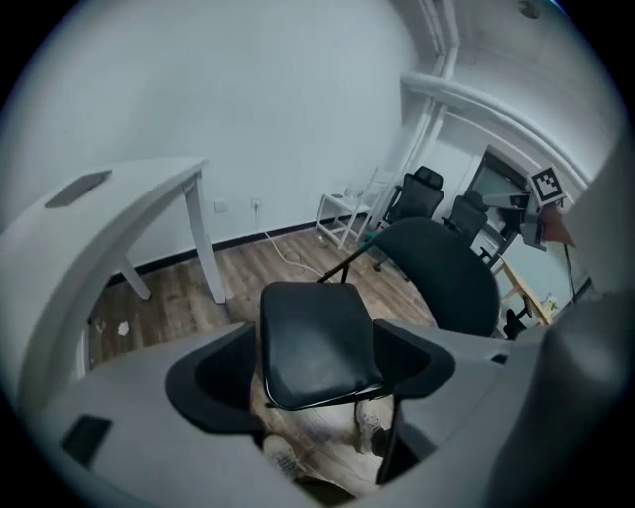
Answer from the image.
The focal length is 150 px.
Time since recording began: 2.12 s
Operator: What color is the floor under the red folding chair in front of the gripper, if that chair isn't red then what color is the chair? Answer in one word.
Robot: Black
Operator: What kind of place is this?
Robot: It is an indoor room with white walls and a wood-look floor, furnished like an office or workspace.
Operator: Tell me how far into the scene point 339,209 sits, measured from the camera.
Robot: Around 183.8 centimeters.
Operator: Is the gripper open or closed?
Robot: It is open
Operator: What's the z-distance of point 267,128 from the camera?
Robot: Around 72.9 centimeters.
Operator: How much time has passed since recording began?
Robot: 2.12 s
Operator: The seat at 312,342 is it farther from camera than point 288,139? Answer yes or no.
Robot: No.
